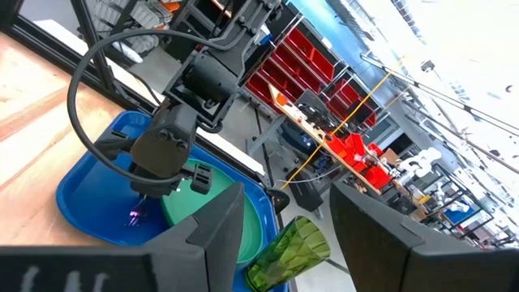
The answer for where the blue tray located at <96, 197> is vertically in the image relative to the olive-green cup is up.
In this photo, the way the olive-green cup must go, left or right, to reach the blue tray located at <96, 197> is left.
